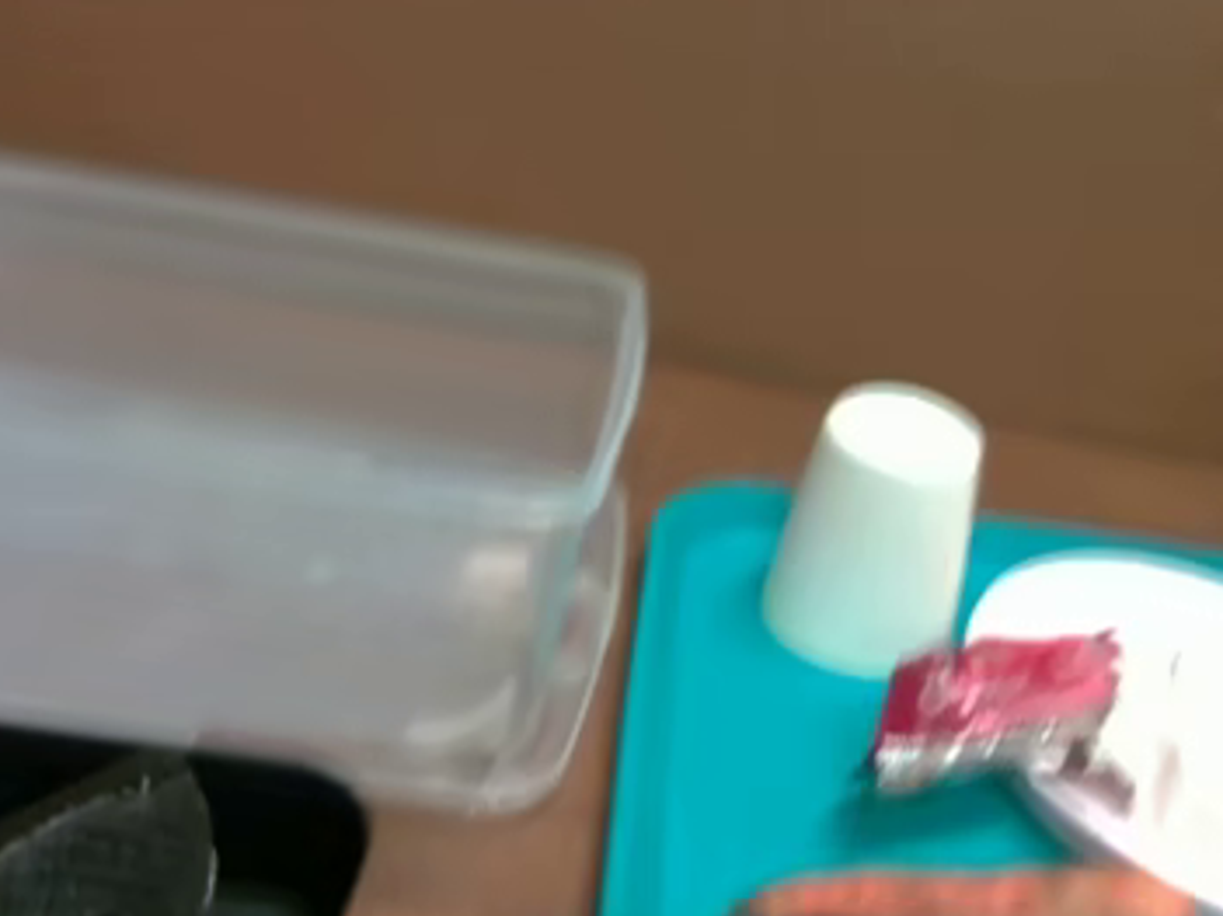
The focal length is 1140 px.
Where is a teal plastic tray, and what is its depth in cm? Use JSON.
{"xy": [736, 806], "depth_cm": 34.0}
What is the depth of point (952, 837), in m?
0.34
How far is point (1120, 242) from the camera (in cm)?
59.7
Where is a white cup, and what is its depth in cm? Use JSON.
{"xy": [869, 565], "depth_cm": 39.6}
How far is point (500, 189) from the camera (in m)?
0.60
